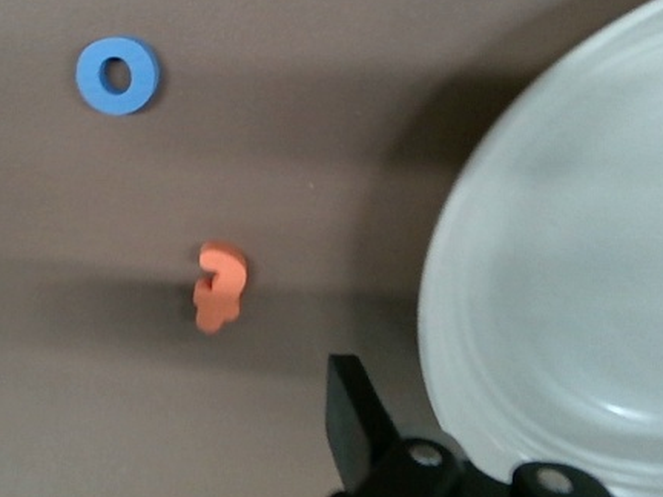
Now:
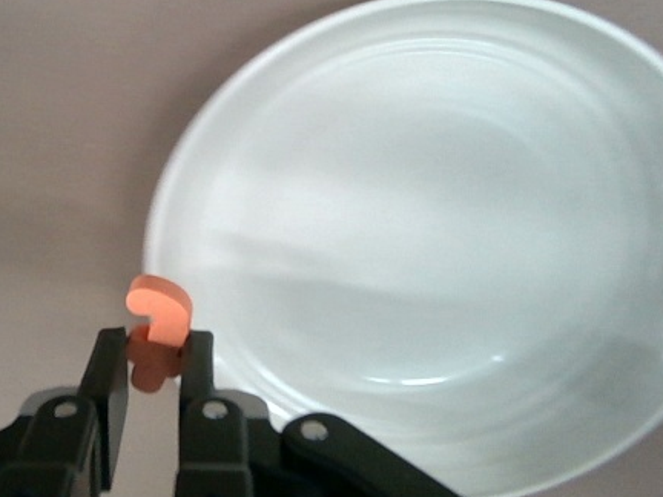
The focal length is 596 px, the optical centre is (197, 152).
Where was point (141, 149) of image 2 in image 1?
[377, 184]
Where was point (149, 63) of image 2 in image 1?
[385, 82]
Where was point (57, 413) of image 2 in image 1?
on the gripper
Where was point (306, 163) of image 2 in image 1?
[586, 178]
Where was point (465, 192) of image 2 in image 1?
out of view
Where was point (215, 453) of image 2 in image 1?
on the gripper
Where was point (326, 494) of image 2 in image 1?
on the gripper
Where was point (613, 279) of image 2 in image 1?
out of view
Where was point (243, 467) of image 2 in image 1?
on the gripper
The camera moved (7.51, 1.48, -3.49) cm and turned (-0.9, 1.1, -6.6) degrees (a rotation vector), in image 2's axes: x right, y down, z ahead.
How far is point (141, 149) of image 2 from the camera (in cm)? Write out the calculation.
Match in image 1: (377, 184)
Lens distortion: small
With the camera's turn undone = (377, 184) rotated by (0.9, -1.1, 6.6) degrees = (360, 194)
Disparity in x = 360 − 141 = 219 px
Pixels from centre = 360 − 197 = 163 px
Depth = (focal length × move right − pixels from centre × move ahead) / disparity = (596 × 7.51 − 163 × (-3.49)) / 219 = (4475.96 − (-568.87)) / 219 = 5044.83 / 219 = 23.0 cm
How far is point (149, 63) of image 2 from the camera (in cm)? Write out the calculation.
Match in image 1: (385, 82)
Lens distortion: small
With the camera's turn undone = (385, 82) rotated by (0.9, -1.1, 6.6) degrees = (380, 94)
Disparity in x = 380 − 149 = 231 px
Pixels from centre = 380 − 197 = 183 px
Depth = (focal length × move right − pixels from centre × move ahead) / disparity = (596 × 7.51 − 183 × (-3.49)) / 231 = (4475.96 − (-638.67)) / 231 = 5114.63 / 231 = 22.1 cm
